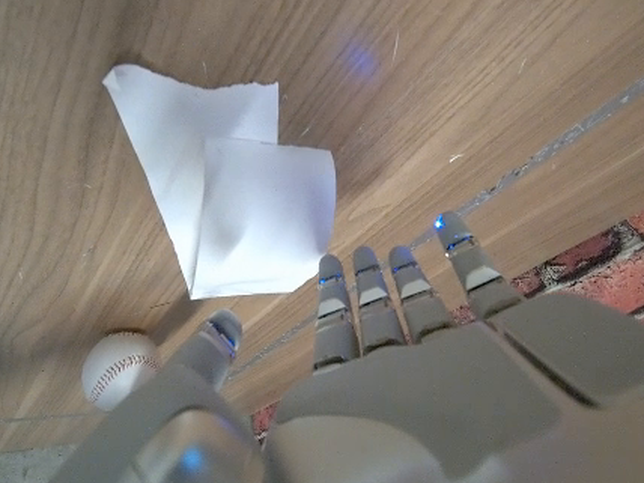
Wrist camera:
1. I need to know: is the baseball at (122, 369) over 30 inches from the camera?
No.
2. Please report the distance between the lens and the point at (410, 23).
Approx. 6.9 inches.
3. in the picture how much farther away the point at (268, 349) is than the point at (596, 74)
Approx. 9.9 inches.
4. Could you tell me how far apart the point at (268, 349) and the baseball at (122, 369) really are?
Approx. 8.4 inches.
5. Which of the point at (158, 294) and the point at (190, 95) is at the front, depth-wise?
The point at (190, 95).
